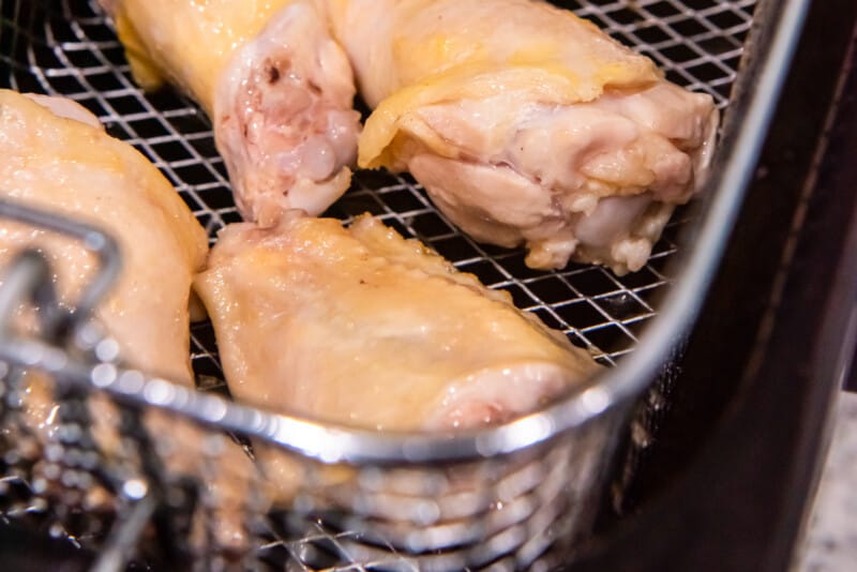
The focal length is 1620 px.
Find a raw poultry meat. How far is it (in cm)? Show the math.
Position in the image: (374, 329)
Edge pixels: (197, 284), (580, 380)
Span in the image = sqrt((580 - 197)^2 + (380 - 284)^2) = 395 px
True span: about 8.5 cm
Depth = focal length * true span / span in the image = 1620 * 8.5 / 395 = 34.9 cm
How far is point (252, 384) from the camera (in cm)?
36.3
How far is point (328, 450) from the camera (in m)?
0.268
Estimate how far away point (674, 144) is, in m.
0.375
